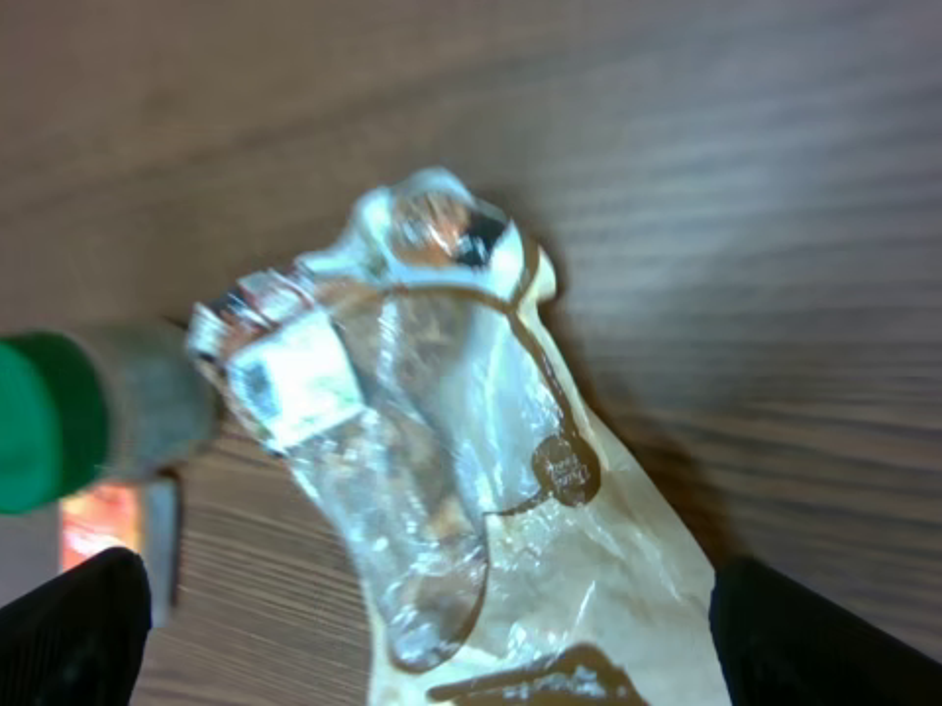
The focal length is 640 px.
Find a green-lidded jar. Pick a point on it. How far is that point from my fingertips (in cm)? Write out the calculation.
Where the fingertips would meet: pixel (432, 583), depth ≈ 9.5 cm
Green-lidded jar: pixel (75, 404), depth ≈ 22.0 cm
Ahead = object depth - fingertip depth = 22.0 - 9.5 = 12.5 cm
Right of the fingertips ≈ -12.4 cm
Down from the fingertips ≈ -1.6 cm
Distance = √(ahead² + right² + down²) = √(12.5² + (-12.4)² + (-1.6)²) = 17.7 cm
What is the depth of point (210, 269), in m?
0.284
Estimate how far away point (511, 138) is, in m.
0.224
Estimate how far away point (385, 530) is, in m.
0.234
